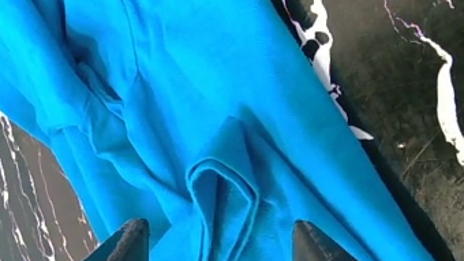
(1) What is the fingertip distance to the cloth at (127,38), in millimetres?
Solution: 148 millimetres.
